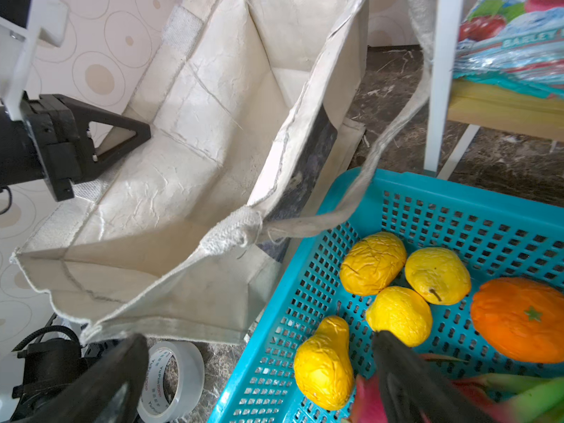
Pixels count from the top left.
Q: In this wrist-camera shot, is the orange round fruit near (532, 323) to the right or the left of the yellow fruit near (323, 367)?
A: right
Q: If the gripper moves 1 inch straight forward, do its fingertips undershoot the position level with the orange round fruit near (532, 323)? Return a boolean.
A: True
Q: If the gripper moves 2 inches straight forward, do its fingertips overshoot the position level with the yellow fruit near (323, 367)? Return a boolean.
A: False
